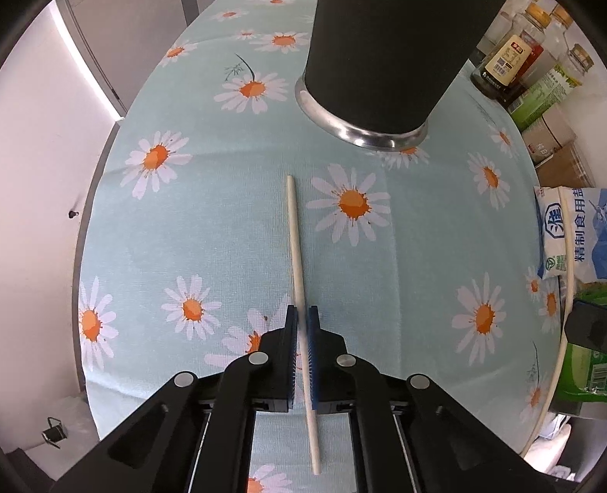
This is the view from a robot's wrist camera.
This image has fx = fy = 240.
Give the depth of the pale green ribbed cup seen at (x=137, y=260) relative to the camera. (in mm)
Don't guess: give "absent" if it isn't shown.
absent

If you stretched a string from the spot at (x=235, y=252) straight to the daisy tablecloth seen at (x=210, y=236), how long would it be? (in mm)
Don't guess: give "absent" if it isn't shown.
19

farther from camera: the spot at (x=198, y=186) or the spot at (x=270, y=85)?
spot at (x=270, y=85)

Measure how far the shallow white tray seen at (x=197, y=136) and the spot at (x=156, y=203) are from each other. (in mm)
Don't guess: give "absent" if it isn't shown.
absent

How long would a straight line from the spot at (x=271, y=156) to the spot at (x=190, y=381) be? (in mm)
140

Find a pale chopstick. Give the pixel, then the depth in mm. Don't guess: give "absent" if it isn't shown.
(x=297, y=243), 139 millimeters

